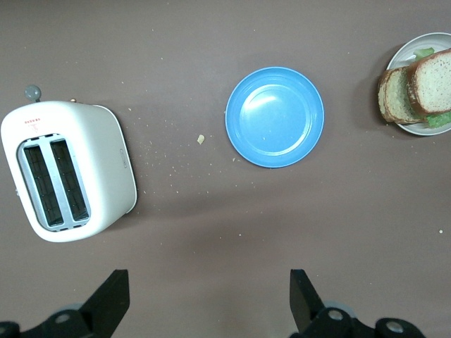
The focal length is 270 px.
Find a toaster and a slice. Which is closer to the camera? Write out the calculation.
Toaster: pixel (66, 151), depth ~ 43.0 cm
Slice: pixel (428, 74), depth ~ 47.9 cm
Comparison: 43.0 < 47.9
Closer: toaster
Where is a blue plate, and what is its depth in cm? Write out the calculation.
Position in the image: (275, 112)
Endpoints: (274, 67), (274, 167)
Apparent size = 167 - 67 = 100 px
True size ~ 19.9 cm
Depth = focal length * true size / apparent size = 270 * 19.9 / 100 = 53.7 cm
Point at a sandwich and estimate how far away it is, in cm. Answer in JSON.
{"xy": [414, 93], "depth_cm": 48.7}
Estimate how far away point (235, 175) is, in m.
0.58
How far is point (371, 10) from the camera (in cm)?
54.0
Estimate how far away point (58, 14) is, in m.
0.53
